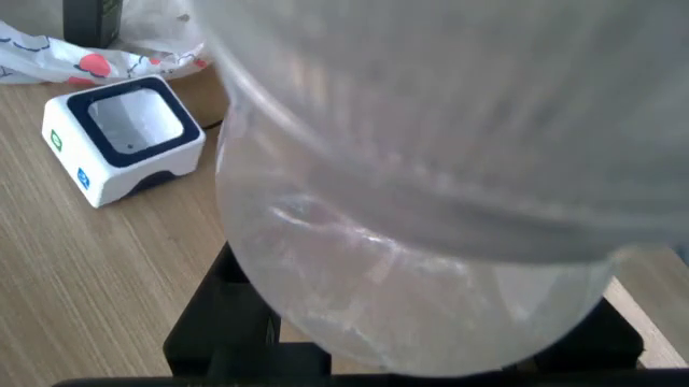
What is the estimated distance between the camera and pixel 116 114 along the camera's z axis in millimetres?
331

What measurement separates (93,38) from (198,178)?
0.196m

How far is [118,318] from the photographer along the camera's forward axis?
0.999 ft

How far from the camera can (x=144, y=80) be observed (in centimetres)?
35.7

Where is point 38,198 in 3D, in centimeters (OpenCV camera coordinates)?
(-27.6, 0.6, 31.5)

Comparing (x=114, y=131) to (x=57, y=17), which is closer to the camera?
(x=114, y=131)

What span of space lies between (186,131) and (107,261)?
143mm

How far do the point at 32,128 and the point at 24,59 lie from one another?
0.064 m

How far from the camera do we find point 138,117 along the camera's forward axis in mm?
340

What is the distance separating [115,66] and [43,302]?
233 millimetres

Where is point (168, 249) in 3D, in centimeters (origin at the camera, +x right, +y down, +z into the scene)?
(-17.7, 5.9, 35.6)

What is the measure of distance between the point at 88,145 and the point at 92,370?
18.7 cm

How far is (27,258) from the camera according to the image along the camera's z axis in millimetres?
290

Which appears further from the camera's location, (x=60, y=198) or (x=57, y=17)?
(x=57, y=17)

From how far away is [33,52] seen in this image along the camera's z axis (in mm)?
333

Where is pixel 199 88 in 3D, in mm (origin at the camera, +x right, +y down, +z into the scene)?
(-198, -143, 484)

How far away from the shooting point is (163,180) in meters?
0.376

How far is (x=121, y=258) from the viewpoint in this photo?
12.92 inches

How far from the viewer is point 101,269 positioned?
31.5cm
